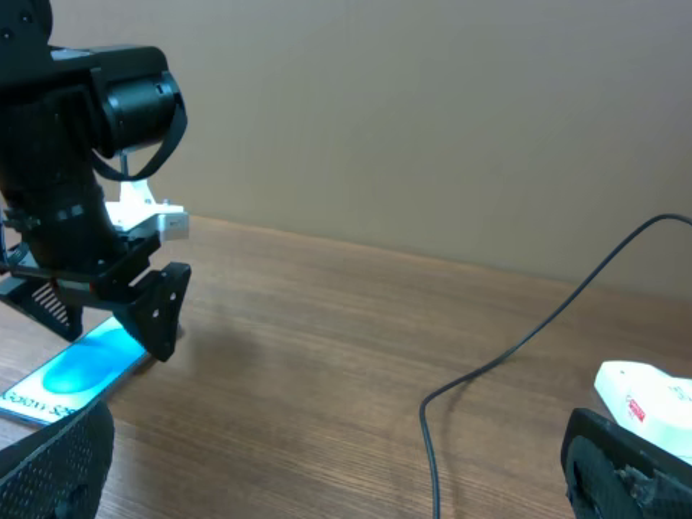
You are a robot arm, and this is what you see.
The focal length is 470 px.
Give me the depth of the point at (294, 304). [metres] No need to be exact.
0.50 m

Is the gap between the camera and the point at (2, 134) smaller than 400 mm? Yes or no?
yes

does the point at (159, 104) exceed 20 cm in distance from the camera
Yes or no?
yes

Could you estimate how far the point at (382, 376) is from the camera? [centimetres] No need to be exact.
40 cm

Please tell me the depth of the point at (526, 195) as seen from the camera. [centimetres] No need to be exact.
57 cm

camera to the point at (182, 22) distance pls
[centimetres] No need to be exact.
61 cm

